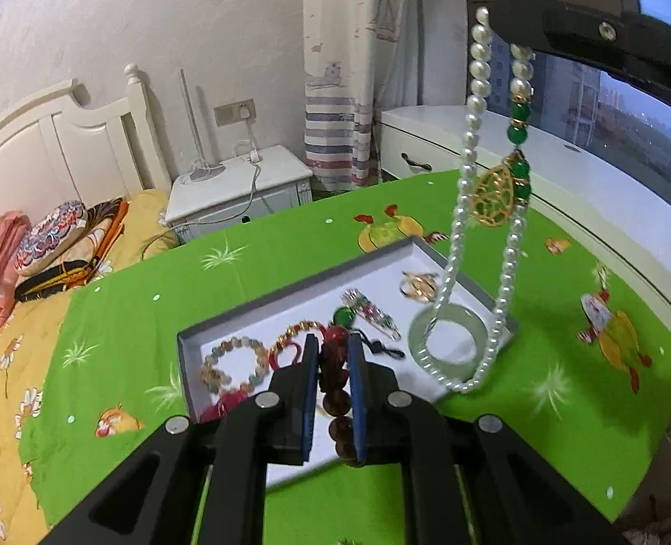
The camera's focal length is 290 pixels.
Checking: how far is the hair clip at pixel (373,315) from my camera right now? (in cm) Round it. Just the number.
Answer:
30
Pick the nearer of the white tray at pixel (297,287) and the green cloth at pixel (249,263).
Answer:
white tray
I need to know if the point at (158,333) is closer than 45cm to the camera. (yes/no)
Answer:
yes
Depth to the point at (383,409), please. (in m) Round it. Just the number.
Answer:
0.08
